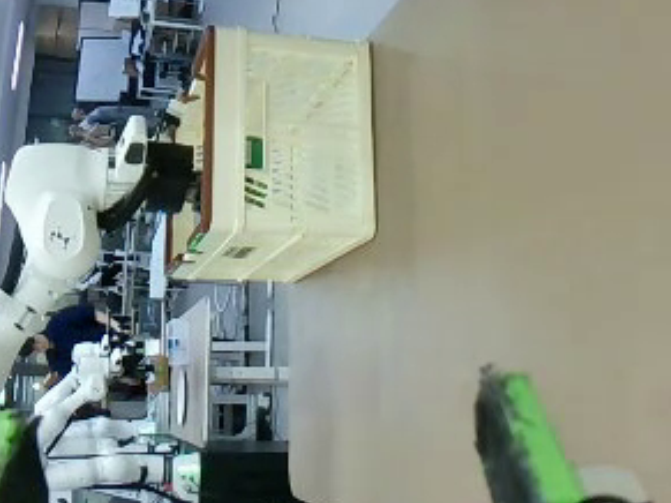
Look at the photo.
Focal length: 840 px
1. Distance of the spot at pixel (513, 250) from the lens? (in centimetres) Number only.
67.1
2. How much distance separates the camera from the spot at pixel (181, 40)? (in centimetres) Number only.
518.0
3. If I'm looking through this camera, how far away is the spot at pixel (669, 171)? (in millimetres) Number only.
487
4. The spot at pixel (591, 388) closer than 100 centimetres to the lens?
yes
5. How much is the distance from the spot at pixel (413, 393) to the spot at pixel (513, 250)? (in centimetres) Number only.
23.8
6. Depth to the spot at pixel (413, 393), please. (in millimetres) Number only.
848
